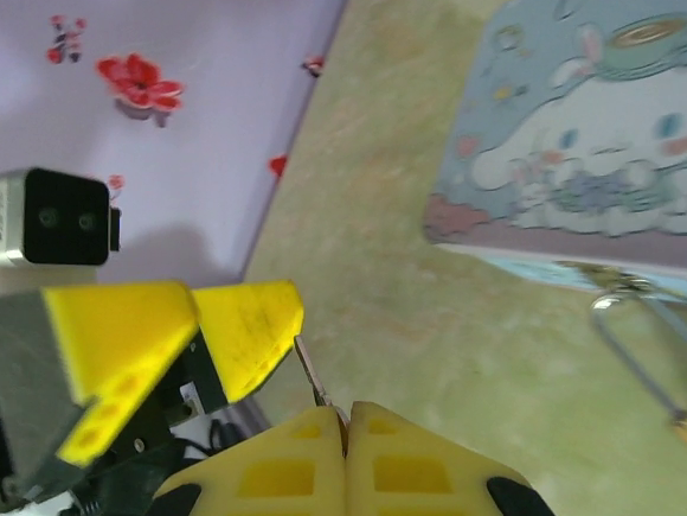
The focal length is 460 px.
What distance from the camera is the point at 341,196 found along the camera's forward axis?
492mm

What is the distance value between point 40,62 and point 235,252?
1.207 ft

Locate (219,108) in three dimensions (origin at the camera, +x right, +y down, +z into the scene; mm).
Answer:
(-191, -230, 700)

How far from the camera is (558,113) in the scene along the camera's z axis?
0.591 feet

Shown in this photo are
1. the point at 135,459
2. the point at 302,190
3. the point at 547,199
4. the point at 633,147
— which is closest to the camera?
the point at 633,147

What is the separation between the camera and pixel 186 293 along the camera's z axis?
0.141 metres

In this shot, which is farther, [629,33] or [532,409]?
[532,409]

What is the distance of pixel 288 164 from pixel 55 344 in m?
0.570

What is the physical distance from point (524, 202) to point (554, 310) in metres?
0.085

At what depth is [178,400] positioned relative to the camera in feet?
0.725

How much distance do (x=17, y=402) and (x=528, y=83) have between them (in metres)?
0.221

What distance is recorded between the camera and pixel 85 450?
135 millimetres

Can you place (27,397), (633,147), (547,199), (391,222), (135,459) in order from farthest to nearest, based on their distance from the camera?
(391,222)
(135,459)
(547,199)
(633,147)
(27,397)

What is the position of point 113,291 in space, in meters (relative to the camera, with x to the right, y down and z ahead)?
(-0.067, 0.010, 0.133)

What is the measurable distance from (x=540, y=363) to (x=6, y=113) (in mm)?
683

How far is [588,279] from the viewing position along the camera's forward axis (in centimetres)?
19.1

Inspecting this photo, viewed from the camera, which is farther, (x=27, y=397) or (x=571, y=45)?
(x=571, y=45)

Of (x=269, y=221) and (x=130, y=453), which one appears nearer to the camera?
(x=130, y=453)

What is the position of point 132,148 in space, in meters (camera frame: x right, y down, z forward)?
(-0.305, -0.157, 0.653)

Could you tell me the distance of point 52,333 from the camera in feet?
0.410

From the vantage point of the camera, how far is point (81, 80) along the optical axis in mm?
612

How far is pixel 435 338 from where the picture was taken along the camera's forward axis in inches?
12.07

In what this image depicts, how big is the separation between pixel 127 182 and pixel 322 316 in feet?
1.306
